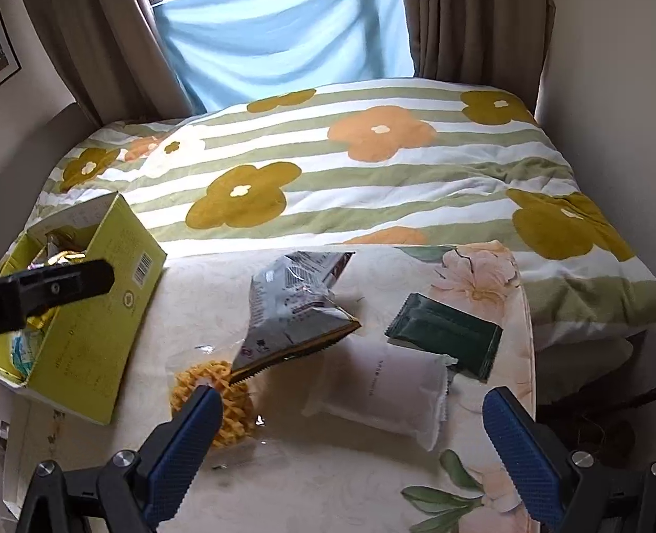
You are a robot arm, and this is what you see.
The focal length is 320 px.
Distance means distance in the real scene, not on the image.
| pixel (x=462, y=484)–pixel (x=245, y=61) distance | 149.1 cm. |
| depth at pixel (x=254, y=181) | 73.9 cm. |
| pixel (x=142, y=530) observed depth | 4.0 cm. |
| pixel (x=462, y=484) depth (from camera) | 17.4 cm. |
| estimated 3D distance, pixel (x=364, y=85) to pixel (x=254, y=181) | 51.8 cm. |
